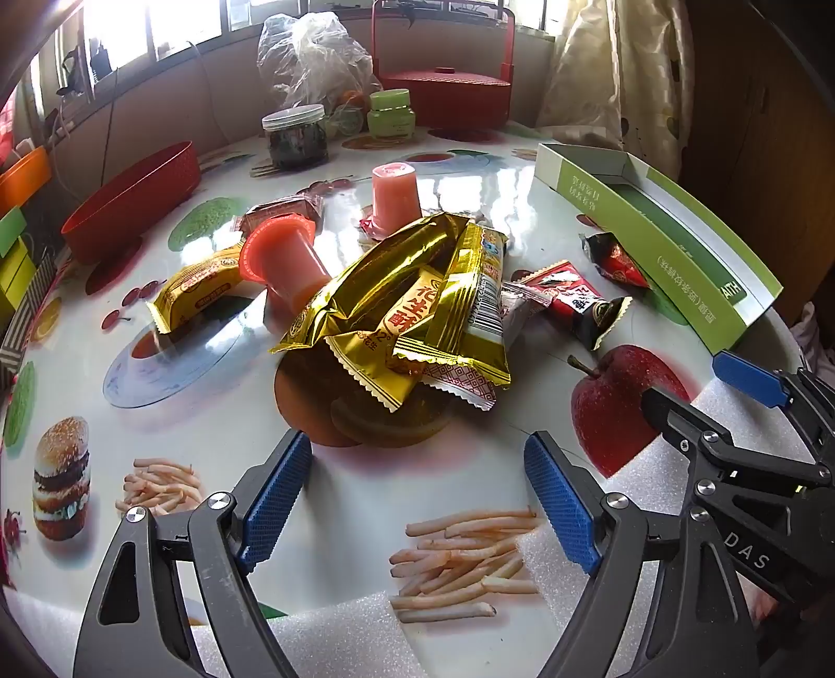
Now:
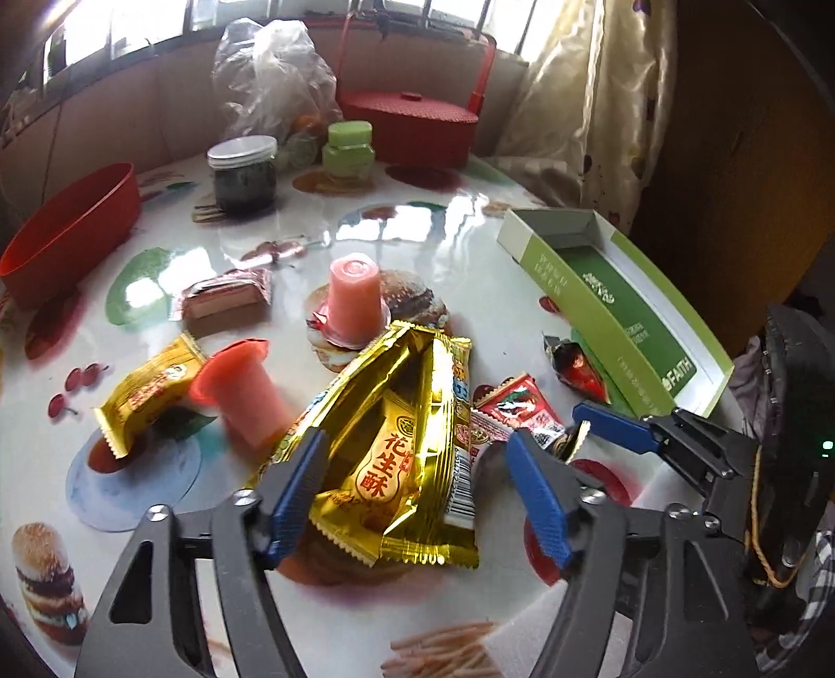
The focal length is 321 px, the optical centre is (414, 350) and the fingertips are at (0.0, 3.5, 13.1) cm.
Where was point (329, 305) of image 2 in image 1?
[373, 212]
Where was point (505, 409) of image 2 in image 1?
[543, 283]
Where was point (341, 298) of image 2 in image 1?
[381, 194]
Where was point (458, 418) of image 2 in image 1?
[487, 260]
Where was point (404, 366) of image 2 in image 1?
[440, 245]
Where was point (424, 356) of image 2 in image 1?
[458, 239]
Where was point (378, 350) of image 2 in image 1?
[412, 226]
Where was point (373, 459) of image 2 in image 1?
[403, 302]
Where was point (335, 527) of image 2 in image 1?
[359, 366]
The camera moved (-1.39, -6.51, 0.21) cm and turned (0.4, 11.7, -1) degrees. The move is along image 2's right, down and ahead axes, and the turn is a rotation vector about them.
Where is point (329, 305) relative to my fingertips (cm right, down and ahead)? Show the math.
Same point in image 1: (373, 212)
Lens distortion: too large to triangulate
Depth by eye ≈ 18.0 cm
Right of the camera ≈ -5.0 cm
Down from the camera ≈ -2.6 cm
From the fingertips = (right, down, depth) − fingertips = (-5.0, -2.6, 18.0) − (0.0, 3.5, 13.1) = (-5.0, -6.1, 4.9) cm
Would closing now pinch that exact spot? no
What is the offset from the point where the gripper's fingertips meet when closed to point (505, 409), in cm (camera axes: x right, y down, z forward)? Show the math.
Same point in image 1: (543, 283)
Lens distortion: small
Corrected for the turn = (543, 283) rotated by (-0.4, -11.7, 1) degrees = (473, 291)
Disparity in y = 291 − 409 = -118 px
Pixels from centre = 291 − 350 = -59 px
Depth = (focal length × move down − pixels from centre × move ahead) ÷ disparity = (321 × (-6.51) − (-59) × 0.21) ÷ (-118) = (-2089.71 − (-12.39)) ÷ (-118) = -2077.32 ÷ (-118) = 17.6 cm
Right of the camera ≈ 5.2 cm
Down from the camera ≈ 3.4 cm
From the fingertips = (right, down, depth) − fingertips = (5.2, 3.4, 17.6) − (0.0, 3.5, 13.1) = (5.2, -0.1, 4.5) cm
Would closing now pinch that exact spot? no
